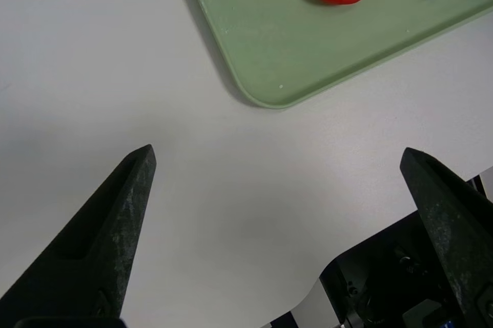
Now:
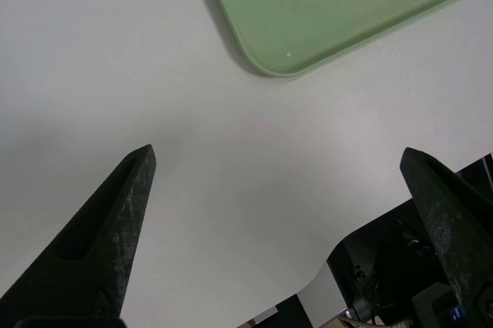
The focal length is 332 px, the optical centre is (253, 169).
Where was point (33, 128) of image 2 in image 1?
[38, 156]
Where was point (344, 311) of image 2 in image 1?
[337, 326]
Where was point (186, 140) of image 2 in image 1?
[183, 167]
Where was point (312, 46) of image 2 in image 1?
[303, 78]
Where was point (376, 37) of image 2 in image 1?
[364, 69]
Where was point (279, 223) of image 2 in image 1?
[271, 245]
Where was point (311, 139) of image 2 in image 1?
[302, 166]
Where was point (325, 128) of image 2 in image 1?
[315, 154]
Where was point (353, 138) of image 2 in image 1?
[342, 164]
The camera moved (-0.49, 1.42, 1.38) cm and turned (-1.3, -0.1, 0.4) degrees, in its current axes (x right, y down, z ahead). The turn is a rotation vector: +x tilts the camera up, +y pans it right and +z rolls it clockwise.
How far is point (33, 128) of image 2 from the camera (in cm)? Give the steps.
Same point in image 1: (38, 156)
Lens distortion: small
Corrected for the turn = (38, 156) rotated by (1.3, 0.1, -0.4) degrees = (38, 150)
Disparity in y = 150 - 128 = 22 px
Pixels from centre = 150 - 169 = -19 px
Depth = (focal length * move down - pixels from centre * move ahead) / disparity = (332 * 1.42 - (-19) * 1.38) / 22 = (471.44 - (-26.22)) / 22 = 497.66 / 22 = 22.6 cm
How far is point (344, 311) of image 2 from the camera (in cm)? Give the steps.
Same point in image 1: (337, 326)
Lens distortion: small
Corrected for the turn = (337, 326) rotated by (1.3, 0.1, -0.4) degrees = (338, 316)
Disparity in x = 338 - 344 = -6 px, too small to triangulate
Estimated depth ≈ 41.0 cm
